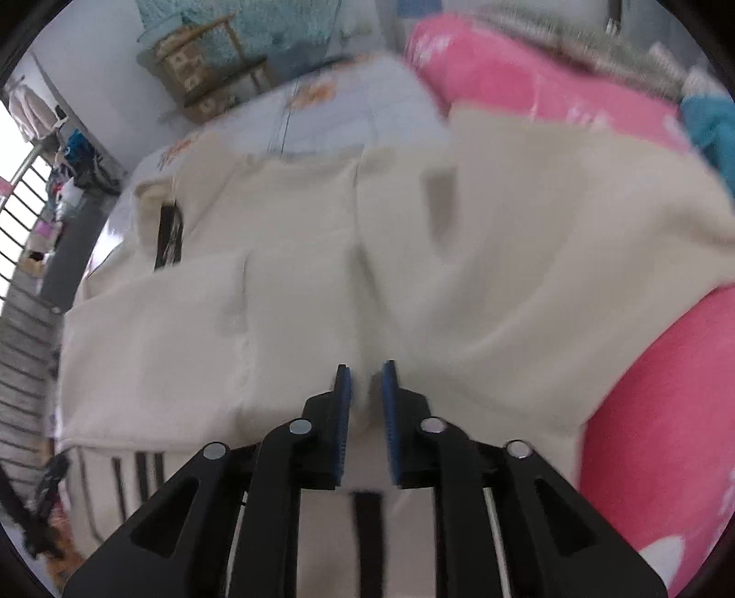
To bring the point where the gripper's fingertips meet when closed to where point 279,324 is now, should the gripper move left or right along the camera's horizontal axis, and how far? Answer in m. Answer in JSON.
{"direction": "left", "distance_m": 0.046}

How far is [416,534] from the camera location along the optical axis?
0.101m

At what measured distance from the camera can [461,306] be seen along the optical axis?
12.4 cm

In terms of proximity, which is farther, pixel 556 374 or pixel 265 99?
pixel 265 99

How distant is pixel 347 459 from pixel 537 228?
14.6 centimetres

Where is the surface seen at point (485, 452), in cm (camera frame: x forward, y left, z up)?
(6.8, -3.5, -4.3)

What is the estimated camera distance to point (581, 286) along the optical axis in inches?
3.85

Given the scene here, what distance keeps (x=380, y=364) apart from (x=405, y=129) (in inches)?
8.12

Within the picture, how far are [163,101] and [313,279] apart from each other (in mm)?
1954

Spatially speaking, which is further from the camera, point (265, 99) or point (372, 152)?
point (265, 99)

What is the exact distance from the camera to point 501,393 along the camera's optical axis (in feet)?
0.358

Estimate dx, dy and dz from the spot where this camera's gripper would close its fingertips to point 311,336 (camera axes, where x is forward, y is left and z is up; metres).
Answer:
(0.013, 0.028, 0.020)

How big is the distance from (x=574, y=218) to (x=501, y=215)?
0.040 m

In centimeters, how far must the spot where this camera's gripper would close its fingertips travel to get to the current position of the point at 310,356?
3.0

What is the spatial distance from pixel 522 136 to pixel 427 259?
0.323 feet

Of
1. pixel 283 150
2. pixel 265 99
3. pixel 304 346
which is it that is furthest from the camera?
pixel 265 99

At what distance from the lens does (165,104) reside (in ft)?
3.570

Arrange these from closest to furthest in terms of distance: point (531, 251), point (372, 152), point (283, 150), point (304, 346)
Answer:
point (531, 251)
point (304, 346)
point (372, 152)
point (283, 150)

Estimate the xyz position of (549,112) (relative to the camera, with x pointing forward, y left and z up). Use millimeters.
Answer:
(161, -159, 165)

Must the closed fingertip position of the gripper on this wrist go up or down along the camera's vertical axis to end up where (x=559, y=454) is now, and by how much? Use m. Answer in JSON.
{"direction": "down", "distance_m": 0.034}

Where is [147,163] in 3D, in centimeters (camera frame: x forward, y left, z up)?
(40.0, 44.5, 29.0)

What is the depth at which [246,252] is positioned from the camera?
0.586 ft

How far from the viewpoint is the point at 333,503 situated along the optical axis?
118 millimetres

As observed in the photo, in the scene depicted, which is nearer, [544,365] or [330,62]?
[544,365]

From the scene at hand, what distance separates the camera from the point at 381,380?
0.418 feet

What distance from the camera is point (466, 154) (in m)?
0.127

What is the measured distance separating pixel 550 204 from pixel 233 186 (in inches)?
9.43
